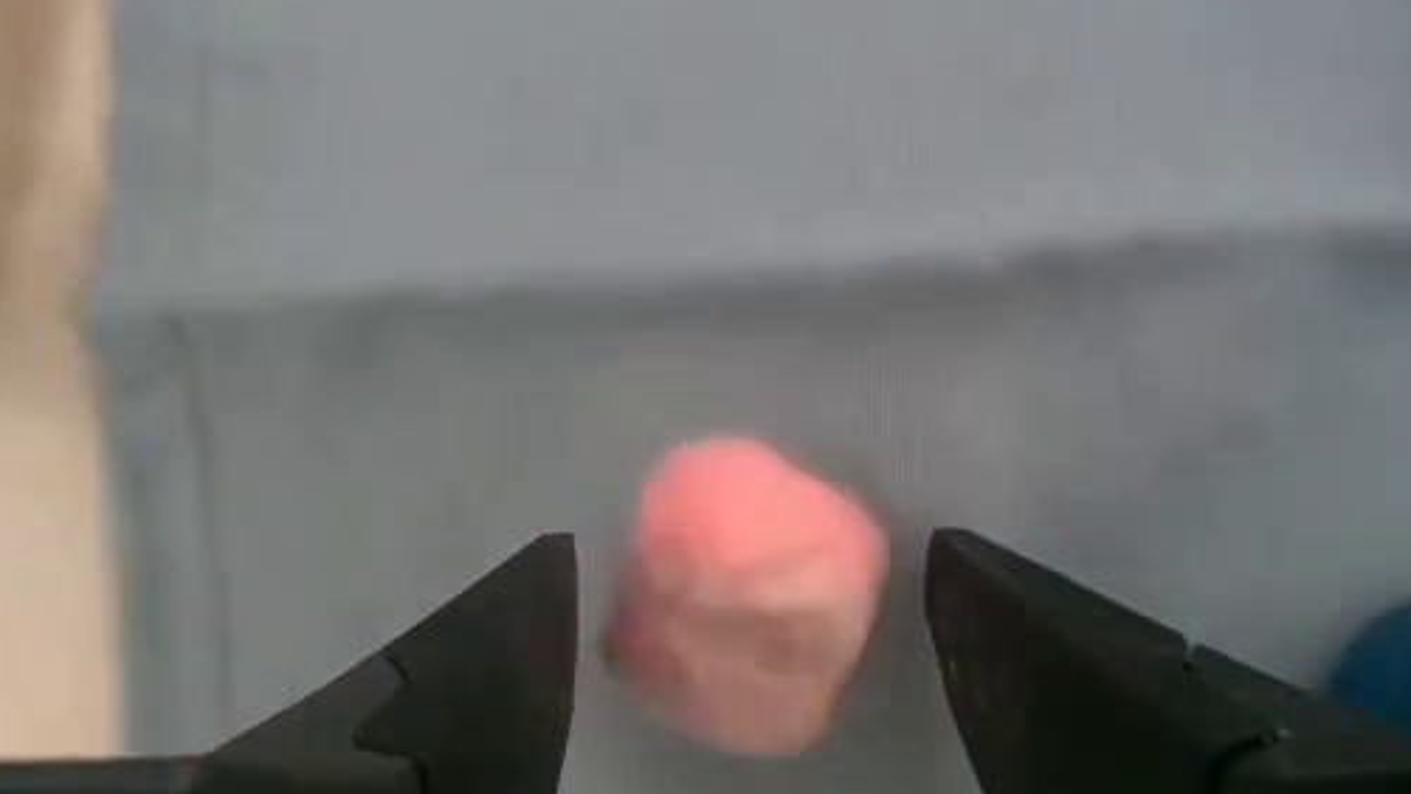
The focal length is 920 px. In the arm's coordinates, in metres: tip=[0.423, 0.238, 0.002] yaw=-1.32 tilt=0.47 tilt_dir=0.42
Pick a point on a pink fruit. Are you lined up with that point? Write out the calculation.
Pink fruit: at (747, 595)
Spot straight below the gripper: (755, 562)
Gap right in the image ~ -0.001 m
Gap up in the image ~ -0.004 m
Image right, in the arm's axes = (cos(yaw), sin(yaw)) = (cos(-1.32), sin(-1.32)) = (0.248, -0.969)
Image up, in the arm's axes = (-sin(yaw), cos(yaw)) = (0.969, 0.248)
Move = gap right * image right + gap up * image up = -0.001 * (0.248, -0.969) + (-0.004) * (0.969, 0.248) = (-0.004, 0.000) m
New position = tip + move = (0.423, 0.238) + (-0.004, 0.000) = (0.419, 0.238) m
Length of the move = sqrt((-0.004)**2 + 0.000**2) = 0.004 m
Lined up (within 0.02 m)? 0.004 < 0.02, so yes
